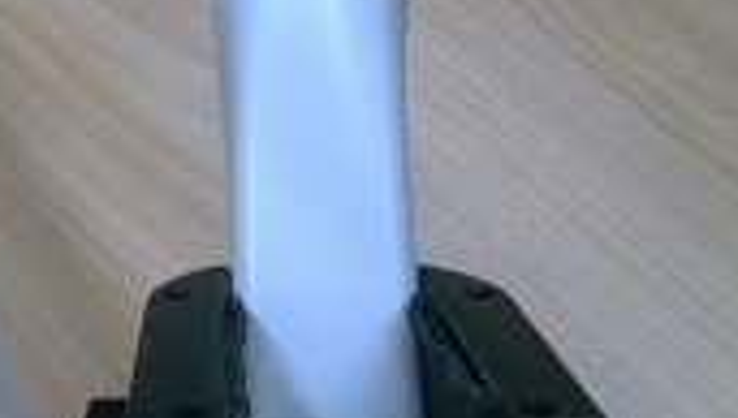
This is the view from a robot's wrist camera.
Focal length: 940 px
The range from the camera to the spot at pixel 701,183 is 26 cm.
The distance separating the spot at pixel 127,273 and the spot at pixel 399,213 is roughly 15 cm.
From the lens, the spot at pixel 640,58 is about 28 cm away.
